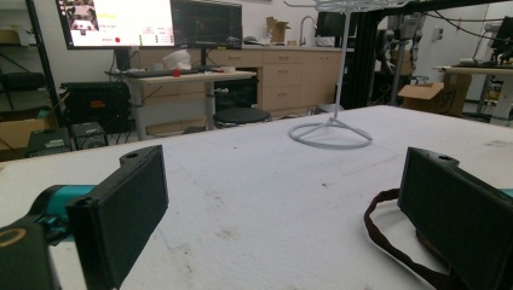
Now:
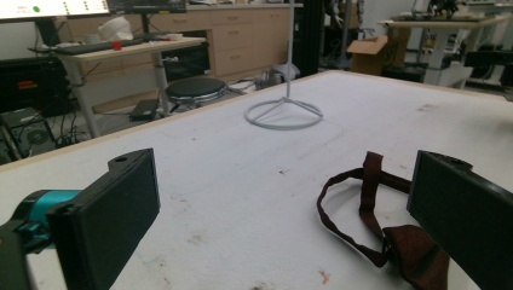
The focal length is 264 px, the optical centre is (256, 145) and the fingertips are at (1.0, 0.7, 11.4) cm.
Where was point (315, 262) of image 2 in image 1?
[359, 278]
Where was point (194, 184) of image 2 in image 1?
[230, 185]
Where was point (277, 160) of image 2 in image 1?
[320, 173]
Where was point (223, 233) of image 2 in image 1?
[255, 233]
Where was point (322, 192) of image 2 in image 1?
[370, 206]
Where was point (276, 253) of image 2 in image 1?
[313, 261]
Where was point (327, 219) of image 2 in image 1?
[377, 232]
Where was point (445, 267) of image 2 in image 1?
out of view
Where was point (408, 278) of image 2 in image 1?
out of view
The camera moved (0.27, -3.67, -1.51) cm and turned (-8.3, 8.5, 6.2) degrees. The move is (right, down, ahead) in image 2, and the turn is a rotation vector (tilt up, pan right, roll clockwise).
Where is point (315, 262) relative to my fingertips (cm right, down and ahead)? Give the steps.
In image 1: (359, 278)
Lens distortion: small
With the camera's turn undone = (359, 278) rotated by (8.3, -8.5, -6.2) degrees = (322, 220)
Shift in y = 220 - 262 = -42 px
Pixels from centre = 220 - 145 = 75 px
Depth = (focal length × move down - pixels from centre × move ahead) / shift = (264 × (-3.67) - 75 × (-1.51)) / (-42) = (-968.88 - (-113.25)) / (-42) = -855.63 / (-42) = 20.4 cm
Right of the camera ≈ 4.6 cm
Down from the camera ≈ 9.2 cm
Offset = (right, down, depth) - fingertips = (4.6, 9.2, 20.4) - (1.0, 0.7, 11.4) = (3.6, 8.5, 9.0) cm
Would the fingertips close on that exact spot? no
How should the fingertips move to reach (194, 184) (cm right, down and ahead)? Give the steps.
In image 1: (230, 185)
Lens distortion: small
With the camera's turn undone = (230, 185) rotated by (8.3, -8.5, -6.2) degrees = (193, 152)
Shift in y = 152 - 184 = -32 px
Pixels from centre = 152 - 145 = 7 px
Depth = (focal length × move down - pixels from centre × move ahead) / shift = (264 × (-3.67) - 7 × (-1.51)) / (-32) = (-968.88 - (-10.57)) / (-32) = -958.31 / (-32) = 29.9 cm
Right of the camera = (x - centre x) × depth / focal length = (194 - 256) × 29.9 / 264 = -7.0 cm
Down from the camera = (y - centre y) × depth / focal length = (184 - 145) × 29.9 / 264 = 4.4 cm
Offset = (right, down, depth) - fingertips = (-7.0, 4.4, 29.9) - (1.0, 0.7, 11.4) = (-8.0, 3.7, 18.5) cm
Would the fingertips close on that exact spot? no
